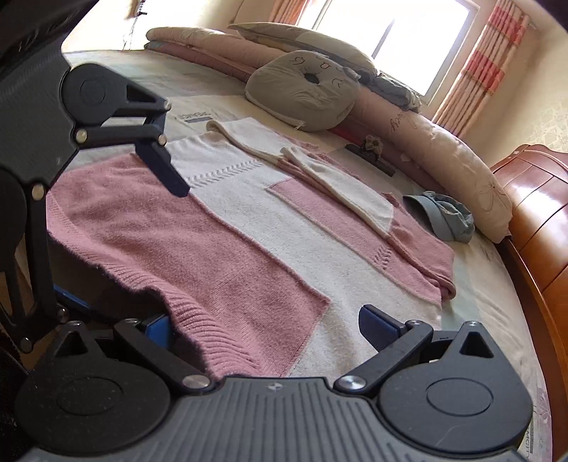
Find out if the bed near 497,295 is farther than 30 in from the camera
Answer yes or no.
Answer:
no
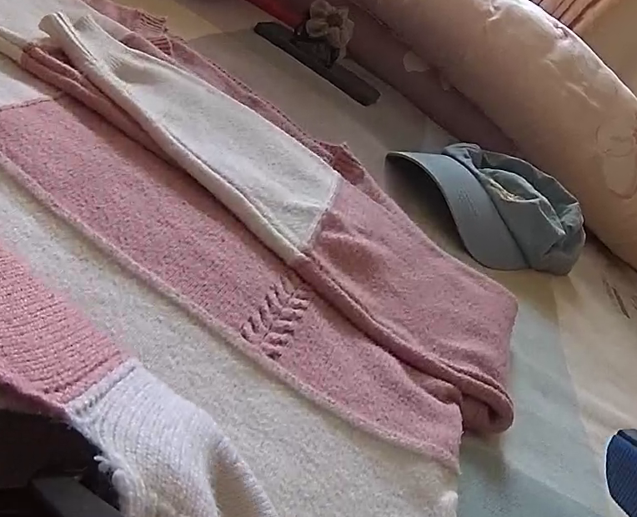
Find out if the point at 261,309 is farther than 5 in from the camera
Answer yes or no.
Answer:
yes
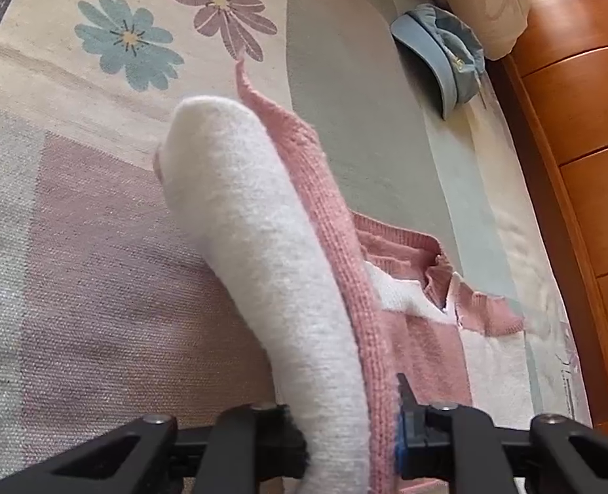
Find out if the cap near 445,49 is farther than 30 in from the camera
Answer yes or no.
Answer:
no
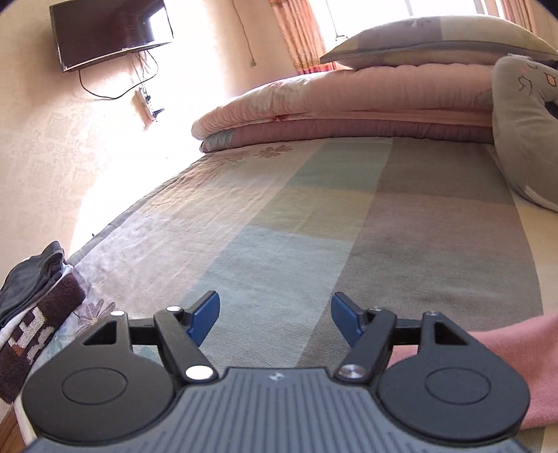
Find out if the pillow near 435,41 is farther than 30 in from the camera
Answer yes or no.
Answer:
no
